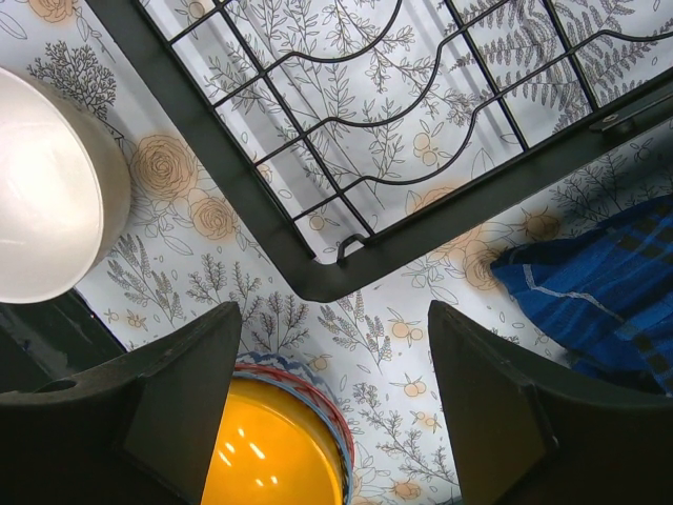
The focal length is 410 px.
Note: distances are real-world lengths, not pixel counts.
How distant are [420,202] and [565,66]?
102mm

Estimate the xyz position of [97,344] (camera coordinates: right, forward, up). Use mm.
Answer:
(-172, 294, -63)

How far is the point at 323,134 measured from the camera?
0.234 meters

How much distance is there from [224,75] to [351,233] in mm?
114

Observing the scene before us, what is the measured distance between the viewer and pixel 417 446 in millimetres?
300

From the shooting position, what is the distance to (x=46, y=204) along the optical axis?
247 mm

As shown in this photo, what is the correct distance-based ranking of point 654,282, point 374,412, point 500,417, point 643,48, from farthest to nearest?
point 374,412 → point 643,48 → point 654,282 → point 500,417

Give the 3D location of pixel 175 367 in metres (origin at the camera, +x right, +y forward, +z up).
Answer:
(-0.036, 0.091, -0.024)

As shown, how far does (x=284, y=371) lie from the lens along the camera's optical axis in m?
0.222

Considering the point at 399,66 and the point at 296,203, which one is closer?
the point at 399,66

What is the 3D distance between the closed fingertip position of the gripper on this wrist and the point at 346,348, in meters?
0.136

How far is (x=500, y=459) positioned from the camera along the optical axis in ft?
0.276

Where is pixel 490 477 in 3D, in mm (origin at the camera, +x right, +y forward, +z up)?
(34, 90, -48)

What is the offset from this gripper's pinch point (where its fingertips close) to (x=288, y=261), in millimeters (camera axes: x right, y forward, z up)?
(-22, 49, 17)

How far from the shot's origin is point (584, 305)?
0.687 ft

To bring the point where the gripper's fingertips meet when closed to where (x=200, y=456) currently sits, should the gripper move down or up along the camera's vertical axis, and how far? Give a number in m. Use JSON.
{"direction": "down", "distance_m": 0.033}

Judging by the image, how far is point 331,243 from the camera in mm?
255

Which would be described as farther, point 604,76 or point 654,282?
point 604,76

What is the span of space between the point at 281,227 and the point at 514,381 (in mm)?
157

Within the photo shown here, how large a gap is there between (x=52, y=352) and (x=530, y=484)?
0.333 m

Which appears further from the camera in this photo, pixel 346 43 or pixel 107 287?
pixel 107 287

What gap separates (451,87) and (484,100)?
0.019 m

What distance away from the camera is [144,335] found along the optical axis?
0.287 m

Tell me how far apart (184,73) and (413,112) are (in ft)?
0.396

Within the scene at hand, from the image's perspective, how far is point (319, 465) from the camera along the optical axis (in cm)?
22.4

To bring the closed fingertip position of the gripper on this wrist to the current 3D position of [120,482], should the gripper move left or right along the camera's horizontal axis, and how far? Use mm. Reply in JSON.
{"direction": "left", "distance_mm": 35}

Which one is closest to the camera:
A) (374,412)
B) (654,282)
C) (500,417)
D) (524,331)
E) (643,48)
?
(500,417)
